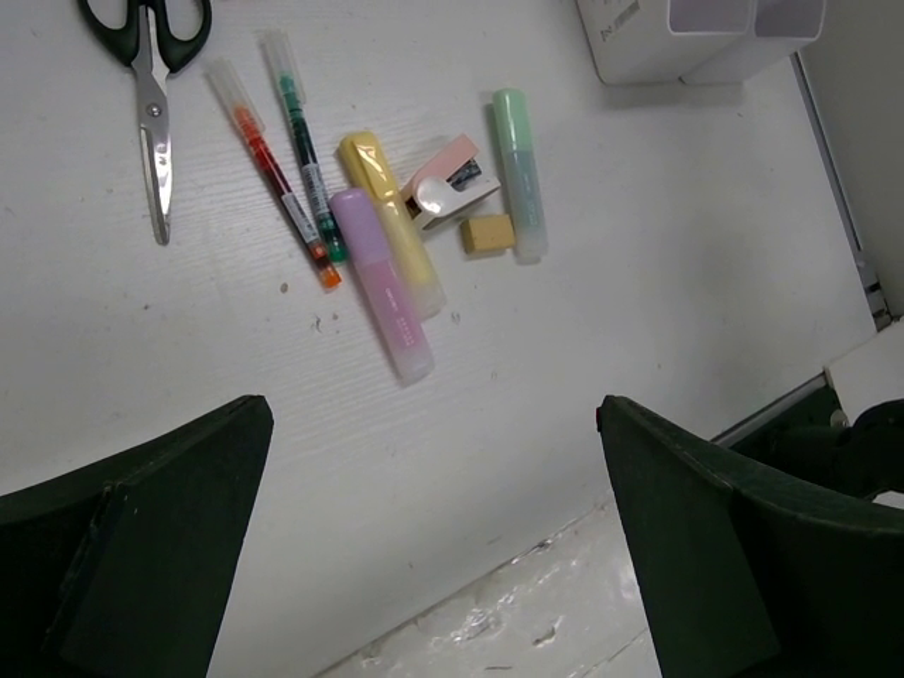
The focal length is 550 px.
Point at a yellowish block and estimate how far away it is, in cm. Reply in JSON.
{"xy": [490, 233], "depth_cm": 36.5}
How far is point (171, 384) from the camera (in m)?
0.282
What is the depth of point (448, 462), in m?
0.345
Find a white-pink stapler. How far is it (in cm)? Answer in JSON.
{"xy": [449, 177], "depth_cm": 34.3}
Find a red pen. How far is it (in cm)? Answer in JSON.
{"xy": [269, 170], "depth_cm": 31.0}
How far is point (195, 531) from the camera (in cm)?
10.8
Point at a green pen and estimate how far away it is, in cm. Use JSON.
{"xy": [304, 149], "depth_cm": 32.0}
